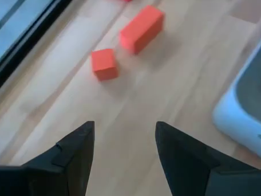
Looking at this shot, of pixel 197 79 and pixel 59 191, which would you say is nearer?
pixel 59 191

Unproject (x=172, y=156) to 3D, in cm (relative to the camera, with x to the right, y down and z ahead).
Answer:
(1.9, 2.7, 8.8)

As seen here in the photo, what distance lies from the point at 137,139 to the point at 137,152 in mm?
17

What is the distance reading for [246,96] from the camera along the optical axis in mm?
236

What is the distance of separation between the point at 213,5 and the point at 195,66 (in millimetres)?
104

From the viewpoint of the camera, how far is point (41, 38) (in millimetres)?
299

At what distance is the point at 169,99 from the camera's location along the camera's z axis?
0.805 ft

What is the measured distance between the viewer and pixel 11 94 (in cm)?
27.0

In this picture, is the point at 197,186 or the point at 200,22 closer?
the point at 197,186

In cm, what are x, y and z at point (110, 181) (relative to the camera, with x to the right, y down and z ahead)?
(-2.5, 10.0, 22.0)

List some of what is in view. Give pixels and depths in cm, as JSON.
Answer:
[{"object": "small red cube", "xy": [104, 64], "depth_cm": 23.6}, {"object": "orange-red bar", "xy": [142, 29], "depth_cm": 25.0}]

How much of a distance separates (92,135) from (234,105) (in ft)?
0.407

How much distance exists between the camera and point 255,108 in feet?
0.757

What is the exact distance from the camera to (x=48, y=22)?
302 millimetres

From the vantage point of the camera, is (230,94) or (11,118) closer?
(230,94)

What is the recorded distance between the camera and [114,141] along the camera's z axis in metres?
0.235

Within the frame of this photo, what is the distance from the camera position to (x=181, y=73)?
0.255 meters

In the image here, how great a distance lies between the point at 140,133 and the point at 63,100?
0.389 ft
